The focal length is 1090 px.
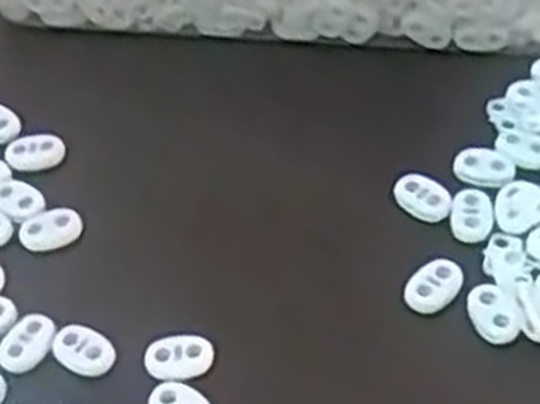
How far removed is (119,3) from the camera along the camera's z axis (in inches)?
18.35

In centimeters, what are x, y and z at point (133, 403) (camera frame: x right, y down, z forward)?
(-4.4, 6.5, 35.0)

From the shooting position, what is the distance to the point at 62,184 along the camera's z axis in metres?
0.42

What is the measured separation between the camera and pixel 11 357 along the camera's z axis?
366 mm

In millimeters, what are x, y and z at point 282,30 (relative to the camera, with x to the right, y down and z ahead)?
(5, -71, 461)

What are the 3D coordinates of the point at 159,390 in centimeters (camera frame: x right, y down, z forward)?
(-3.6, 6.1, 35.1)

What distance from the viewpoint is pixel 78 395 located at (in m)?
0.35

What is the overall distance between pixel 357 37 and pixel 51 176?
0.448 ft

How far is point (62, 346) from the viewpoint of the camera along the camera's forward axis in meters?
0.37

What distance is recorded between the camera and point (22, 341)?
1.212 ft

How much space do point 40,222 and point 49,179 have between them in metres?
0.03

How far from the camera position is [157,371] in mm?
356

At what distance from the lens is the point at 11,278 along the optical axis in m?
0.39

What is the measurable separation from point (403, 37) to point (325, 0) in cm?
3.7

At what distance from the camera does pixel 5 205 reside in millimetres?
411
